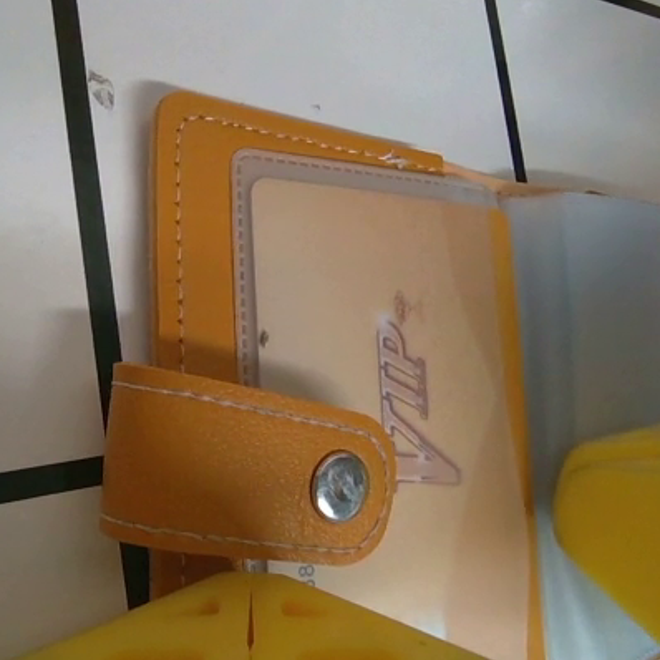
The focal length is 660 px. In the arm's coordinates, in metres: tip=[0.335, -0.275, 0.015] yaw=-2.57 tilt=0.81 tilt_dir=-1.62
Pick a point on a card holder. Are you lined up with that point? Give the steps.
Card holder: pixel (198, 231)
Spot straight below the gripper: (231, 597)
Gap right in the image ~ -0.009 m
Gap up in the image ~ 0.054 m
Image right, in the arm's axes = (cos(yaw), sin(yaw)) = (cos(-2.57), sin(-2.57)) = (-0.841, -0.541)
Image up, in the arm's axes = (-sin(yaw), cos(yaw)) = (0.541, -0.841)
Move = gap right * image right + gap up * image up = -0.009 * (-0.841, -0.541) + 0.054 * (0.541, -0.841) = (0.037, -0.041) m
Goal = tip + move = (0.335, -0.275) + (0.037, -0.041) = (0.372, -0.316) m
Distance to move = sqrt(0.037**2 + (-0.041)**2) = 0.055 m
Lined up (within 0.02 m)? 0.055 >= 0.02, so no
